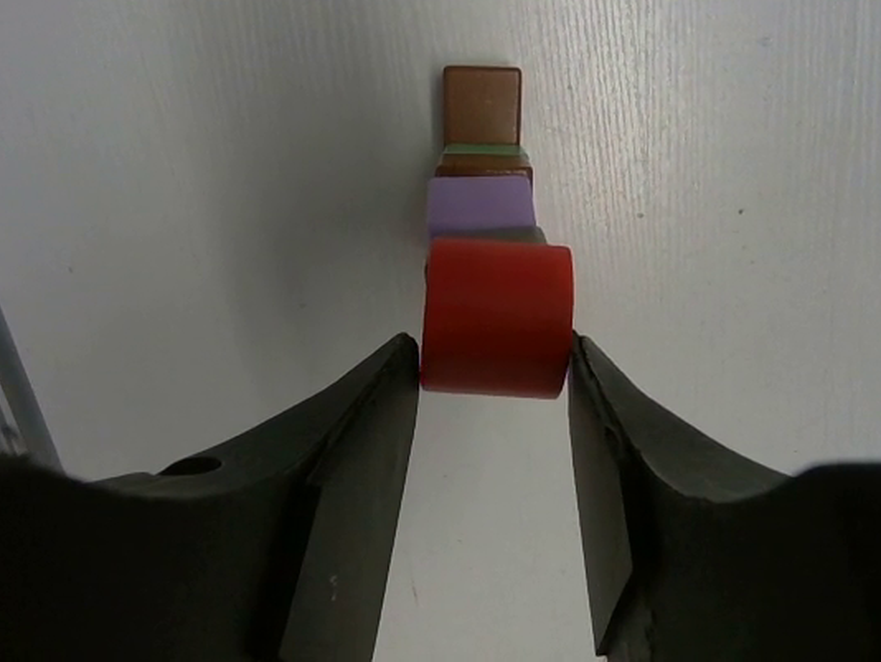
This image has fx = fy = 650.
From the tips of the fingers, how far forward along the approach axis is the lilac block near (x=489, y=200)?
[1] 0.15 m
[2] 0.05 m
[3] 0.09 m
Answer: 2
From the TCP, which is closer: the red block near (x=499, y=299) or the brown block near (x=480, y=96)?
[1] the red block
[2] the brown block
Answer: 1
